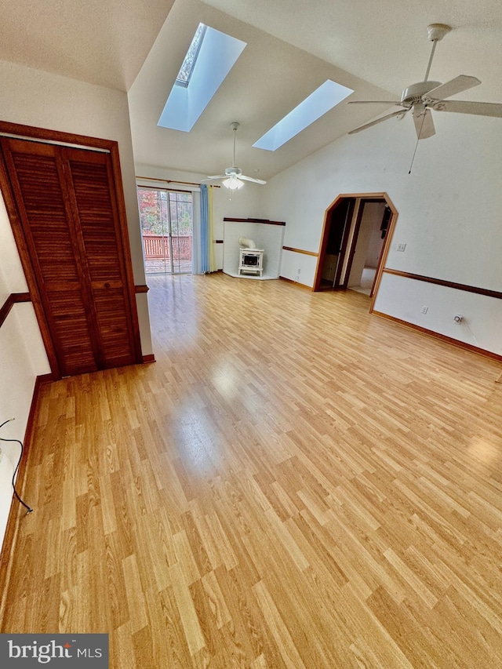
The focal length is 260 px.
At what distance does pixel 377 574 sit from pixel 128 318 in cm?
266

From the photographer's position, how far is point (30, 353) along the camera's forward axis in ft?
7.49

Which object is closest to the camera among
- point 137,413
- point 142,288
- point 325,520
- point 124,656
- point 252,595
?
point 124,656

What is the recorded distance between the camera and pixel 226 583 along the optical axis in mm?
1169

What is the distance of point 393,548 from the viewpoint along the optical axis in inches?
52.7

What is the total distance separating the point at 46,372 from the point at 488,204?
527 centimetres

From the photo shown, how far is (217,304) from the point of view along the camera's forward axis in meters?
4.88

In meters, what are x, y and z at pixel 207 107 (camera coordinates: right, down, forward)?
(-0.61, -3.18, 3.67)

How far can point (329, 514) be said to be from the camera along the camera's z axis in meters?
1.48

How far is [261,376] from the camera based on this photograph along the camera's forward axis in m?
2.77

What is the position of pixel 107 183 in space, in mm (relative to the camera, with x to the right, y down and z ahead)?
(-1206, -1262, 2197)

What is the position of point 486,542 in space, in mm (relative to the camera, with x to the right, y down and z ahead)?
(1251, 1103, 1392)

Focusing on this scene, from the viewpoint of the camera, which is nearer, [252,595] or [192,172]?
[252,595]

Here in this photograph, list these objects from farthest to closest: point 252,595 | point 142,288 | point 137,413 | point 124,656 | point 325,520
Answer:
point 142,288, point 137,413, point 325,520, point 252,595, point 124,656

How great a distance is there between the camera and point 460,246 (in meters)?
3.54

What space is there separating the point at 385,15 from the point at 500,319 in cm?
336

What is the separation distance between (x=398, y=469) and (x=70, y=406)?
2.54 metres

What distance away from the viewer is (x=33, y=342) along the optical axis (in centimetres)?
227

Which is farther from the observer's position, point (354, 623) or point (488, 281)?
point (488, 281)

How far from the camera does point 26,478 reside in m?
1.58

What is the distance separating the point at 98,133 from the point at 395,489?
3.32m

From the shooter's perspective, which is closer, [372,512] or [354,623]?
[354,623]

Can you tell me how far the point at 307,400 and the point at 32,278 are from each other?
255 centimetres
